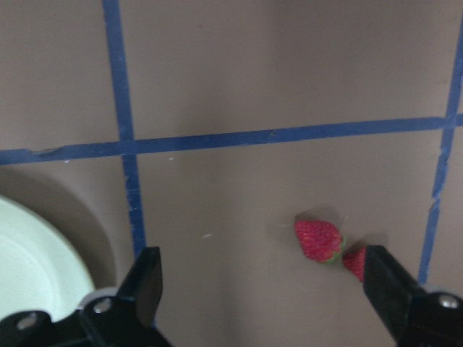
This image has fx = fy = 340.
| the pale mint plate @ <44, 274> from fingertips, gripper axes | Left by 15 centimeters, down by 5 centimeters and forward by 6 centimeters |
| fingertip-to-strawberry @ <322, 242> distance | 10 centimeters |
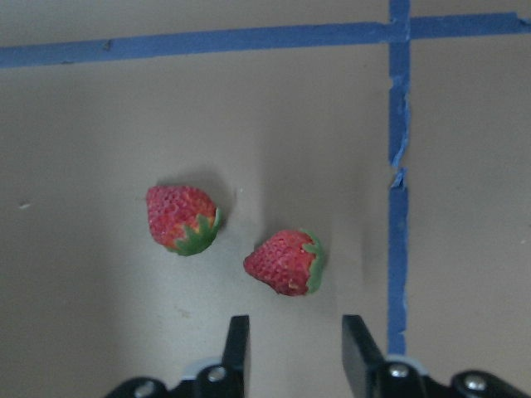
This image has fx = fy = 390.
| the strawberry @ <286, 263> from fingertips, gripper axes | Left by 0 centimeters, up by 3 centimeters and forward by 1 centimeter |
